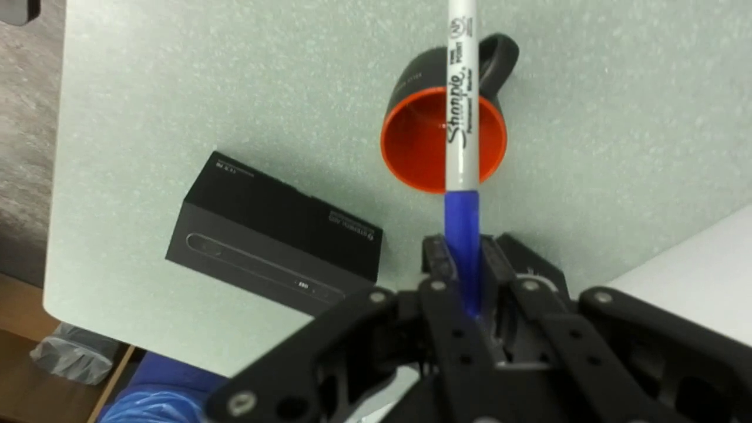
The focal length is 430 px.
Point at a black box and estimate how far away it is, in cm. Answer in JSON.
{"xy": [262, 237], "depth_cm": 41.2}
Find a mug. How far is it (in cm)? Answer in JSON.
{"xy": [413, 128], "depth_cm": 35.4}
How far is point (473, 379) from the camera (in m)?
0.083
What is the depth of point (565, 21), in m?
0.323
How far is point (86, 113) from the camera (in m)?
0.427
